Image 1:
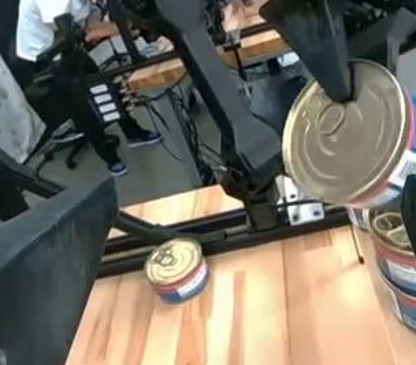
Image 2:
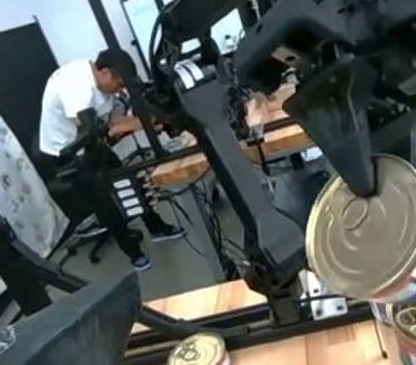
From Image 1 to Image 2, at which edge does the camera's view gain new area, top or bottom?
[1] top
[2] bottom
[1] top
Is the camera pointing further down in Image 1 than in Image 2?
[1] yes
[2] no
[1] yes
